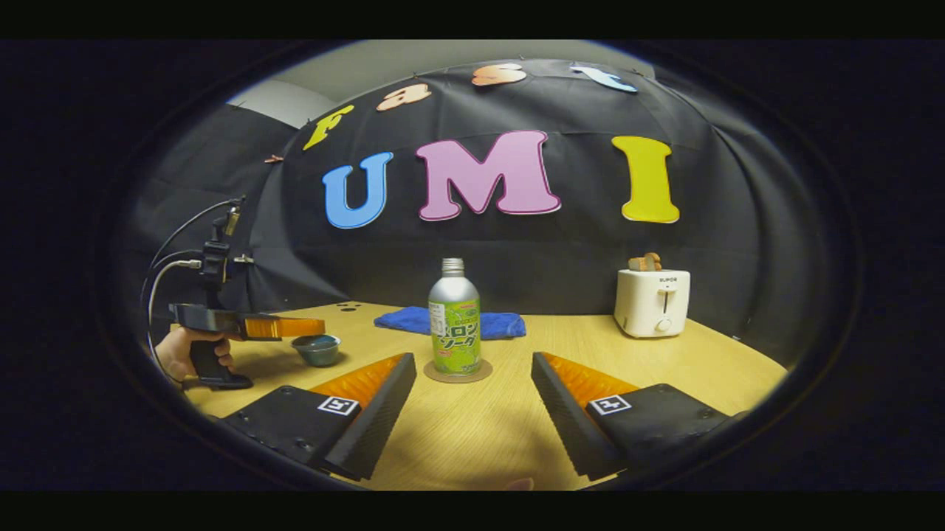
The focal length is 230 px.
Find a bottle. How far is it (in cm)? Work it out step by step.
Pixel: (454, 296)
Edge pixels: (430, 317), (479, 317)
Apparent size = 479 - 430 = 49 px
Physical size: about 6.2 cm
Distance = focal length * physical size / apparent size = 230 * 6.2 / 49 = 29.1 cm
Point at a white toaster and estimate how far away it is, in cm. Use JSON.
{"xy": [651, 307], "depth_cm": 34.8}
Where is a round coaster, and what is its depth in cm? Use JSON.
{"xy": [431, 371], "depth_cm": 32.0}
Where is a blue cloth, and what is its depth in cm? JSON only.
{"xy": [503, 325], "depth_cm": 50.1}
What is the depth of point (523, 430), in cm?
18.4
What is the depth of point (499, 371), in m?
0.324
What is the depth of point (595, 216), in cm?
50.5
